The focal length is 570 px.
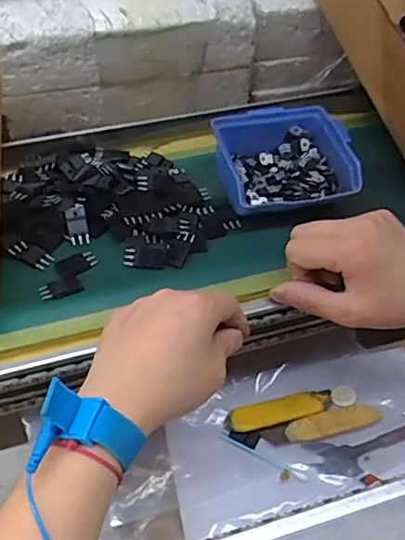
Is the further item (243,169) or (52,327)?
(243,169)

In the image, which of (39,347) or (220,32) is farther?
(220,32)

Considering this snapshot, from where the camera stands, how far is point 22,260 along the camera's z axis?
427 millimetres

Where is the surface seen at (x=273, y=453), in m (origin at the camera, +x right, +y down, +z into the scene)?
(0.056, 0.145, 0.449)

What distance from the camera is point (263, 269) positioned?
42.8 centimetres

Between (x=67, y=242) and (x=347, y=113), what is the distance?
30.5cm

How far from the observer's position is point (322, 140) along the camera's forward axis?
19.30 inches

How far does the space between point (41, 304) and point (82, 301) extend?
28 millimetres

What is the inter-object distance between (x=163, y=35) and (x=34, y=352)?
33.1cm

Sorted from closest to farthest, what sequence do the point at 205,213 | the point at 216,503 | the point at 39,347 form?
the point at 39,347, the point at 216,503, the point at 205,213

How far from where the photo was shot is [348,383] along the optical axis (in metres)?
0.494

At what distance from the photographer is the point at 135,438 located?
28.5cm

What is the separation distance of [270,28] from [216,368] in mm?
415

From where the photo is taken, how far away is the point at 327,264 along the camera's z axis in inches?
15.14

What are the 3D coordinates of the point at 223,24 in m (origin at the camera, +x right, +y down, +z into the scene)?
(0.020, -0.236, 0.558)

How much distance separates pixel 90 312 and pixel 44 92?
270mm

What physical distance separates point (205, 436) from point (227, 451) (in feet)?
0.066

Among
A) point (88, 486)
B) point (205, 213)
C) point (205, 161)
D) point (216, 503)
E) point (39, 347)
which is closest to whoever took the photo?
point (88, 486)

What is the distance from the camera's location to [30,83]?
545mm

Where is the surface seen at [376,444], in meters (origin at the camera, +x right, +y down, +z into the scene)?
(0.139, 0.140, 0.458)

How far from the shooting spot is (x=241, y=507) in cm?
42.0

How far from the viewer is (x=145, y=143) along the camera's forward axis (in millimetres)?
519

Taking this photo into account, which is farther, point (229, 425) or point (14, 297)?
point (229, 425)
